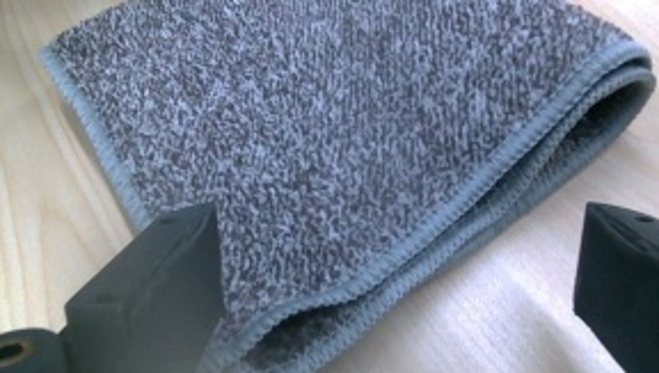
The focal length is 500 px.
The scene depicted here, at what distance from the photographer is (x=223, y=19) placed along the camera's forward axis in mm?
172

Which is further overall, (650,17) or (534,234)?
(650,17)

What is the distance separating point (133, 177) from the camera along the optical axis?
0.138 metres

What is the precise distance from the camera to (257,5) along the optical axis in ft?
0.565

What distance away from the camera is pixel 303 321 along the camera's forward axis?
114mm

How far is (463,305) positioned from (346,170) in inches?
1.80

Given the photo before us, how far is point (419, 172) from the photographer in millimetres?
125

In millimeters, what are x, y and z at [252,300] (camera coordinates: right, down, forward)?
(-17, 26, 111)

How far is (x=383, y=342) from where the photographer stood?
124 millimetres

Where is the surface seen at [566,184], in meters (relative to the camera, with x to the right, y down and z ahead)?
(0.067, -0.001, 0.138)

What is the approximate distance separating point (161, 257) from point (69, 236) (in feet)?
0.343

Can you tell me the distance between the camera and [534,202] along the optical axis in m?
0.134

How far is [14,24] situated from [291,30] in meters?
0.155

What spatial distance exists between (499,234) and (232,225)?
0.071 m

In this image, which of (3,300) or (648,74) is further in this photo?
(3,300)

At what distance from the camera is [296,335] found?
11.2 centimetres

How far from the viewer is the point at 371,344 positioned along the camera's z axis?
0.409ft

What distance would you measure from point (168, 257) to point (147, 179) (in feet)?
0.219

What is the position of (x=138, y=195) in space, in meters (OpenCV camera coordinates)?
(-0.050, 0.003, 0.134)

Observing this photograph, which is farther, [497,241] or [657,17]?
[657,17]
